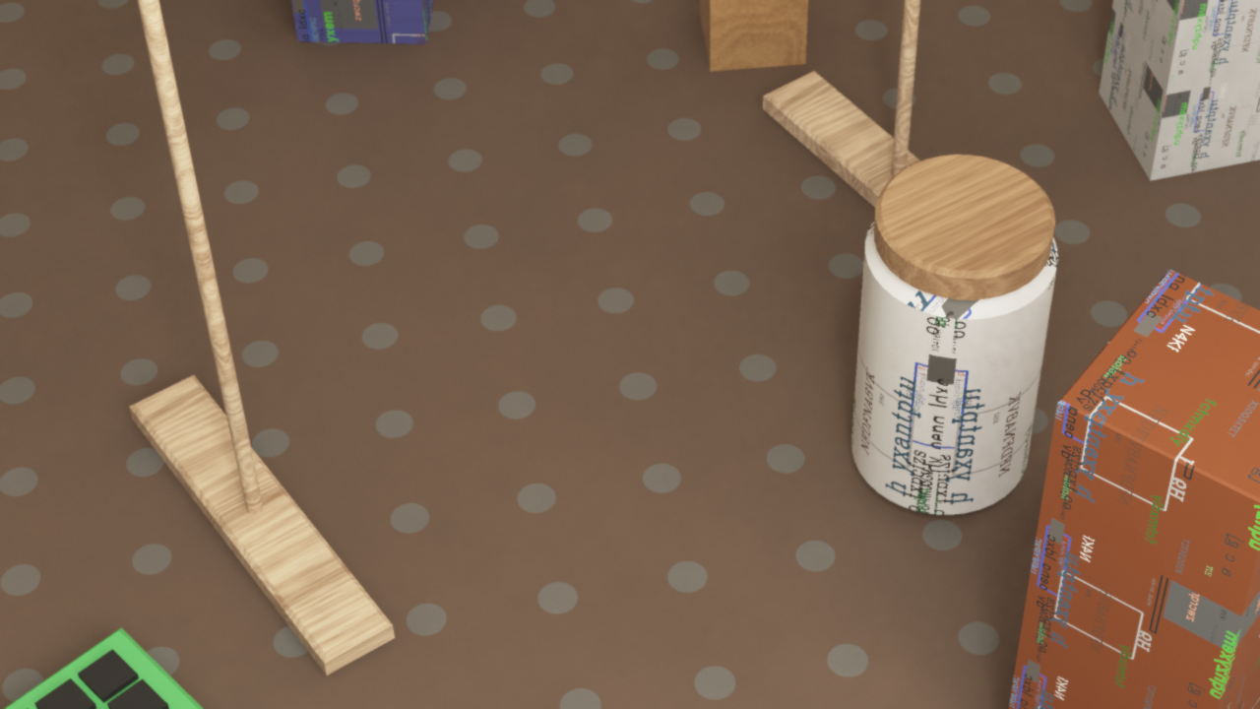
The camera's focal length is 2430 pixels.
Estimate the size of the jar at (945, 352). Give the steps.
Physical size ≈ 14.6 cm
Opposite edges: (922, 511), (975, 155)
Size in the image = √((975 - 922)² + (511 - 155)²) = 360 px
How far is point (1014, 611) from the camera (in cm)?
93.5
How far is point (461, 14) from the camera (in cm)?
118.9
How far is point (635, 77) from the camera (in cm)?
115.4
